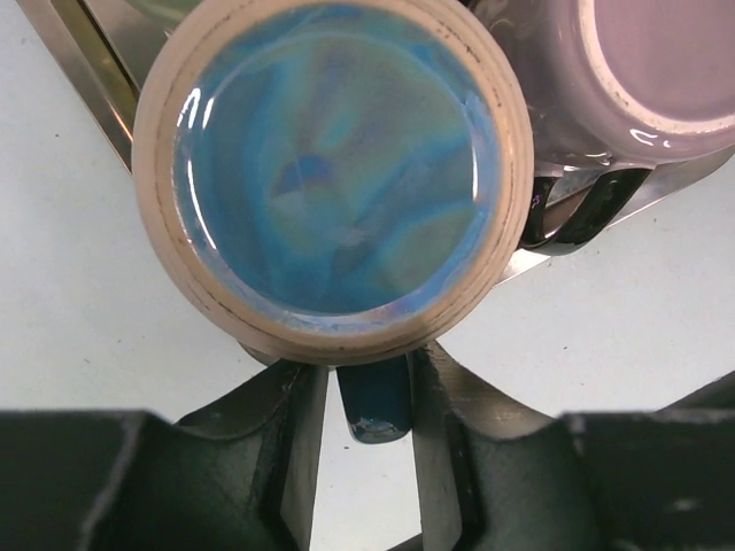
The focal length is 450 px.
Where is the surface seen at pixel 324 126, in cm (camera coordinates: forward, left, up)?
(9.2, 1.0, 3.1)

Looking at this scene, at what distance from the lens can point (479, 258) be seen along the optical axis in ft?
0.329

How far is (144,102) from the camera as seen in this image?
0.088m

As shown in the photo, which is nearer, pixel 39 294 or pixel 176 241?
pixel 176 241

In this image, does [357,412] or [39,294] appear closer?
[357,412]

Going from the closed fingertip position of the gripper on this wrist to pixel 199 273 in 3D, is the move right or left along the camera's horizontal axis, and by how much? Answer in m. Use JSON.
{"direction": "left", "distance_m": 0.035}

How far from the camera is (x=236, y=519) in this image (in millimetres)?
58

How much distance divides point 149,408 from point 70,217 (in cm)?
9.7

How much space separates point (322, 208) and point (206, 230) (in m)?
0.025

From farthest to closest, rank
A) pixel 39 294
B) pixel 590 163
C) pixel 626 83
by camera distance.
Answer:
pixel 39 294 → pixel 590 163 → pixel 626 83

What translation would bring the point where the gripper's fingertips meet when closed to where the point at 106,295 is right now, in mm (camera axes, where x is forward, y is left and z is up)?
(55, 120, 10)

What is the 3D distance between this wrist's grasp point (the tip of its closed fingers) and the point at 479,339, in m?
0.095

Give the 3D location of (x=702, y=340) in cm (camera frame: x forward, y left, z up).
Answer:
(23.5, -17.5, -3.3)

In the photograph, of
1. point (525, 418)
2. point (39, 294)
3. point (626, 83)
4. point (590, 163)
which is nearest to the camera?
point (525, 418)

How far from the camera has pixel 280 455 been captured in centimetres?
7.2

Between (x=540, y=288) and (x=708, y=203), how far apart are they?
0.301ft

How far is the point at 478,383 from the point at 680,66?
0.101 metres

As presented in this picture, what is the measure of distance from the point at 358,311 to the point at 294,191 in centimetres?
2.9

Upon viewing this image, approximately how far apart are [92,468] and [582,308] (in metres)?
0.232

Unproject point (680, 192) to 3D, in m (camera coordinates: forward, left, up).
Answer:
(0.215, -0.150, 0.042)

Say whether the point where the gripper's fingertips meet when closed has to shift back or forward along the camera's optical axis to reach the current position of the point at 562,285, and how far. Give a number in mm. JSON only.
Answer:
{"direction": "forward", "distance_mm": 72}

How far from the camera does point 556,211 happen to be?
20.9cm

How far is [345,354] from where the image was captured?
0.102m

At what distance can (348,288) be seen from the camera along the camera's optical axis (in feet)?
0.322

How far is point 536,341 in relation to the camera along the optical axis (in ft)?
0.747

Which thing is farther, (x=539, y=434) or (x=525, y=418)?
(x=525, y=418)

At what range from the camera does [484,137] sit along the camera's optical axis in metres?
0.096
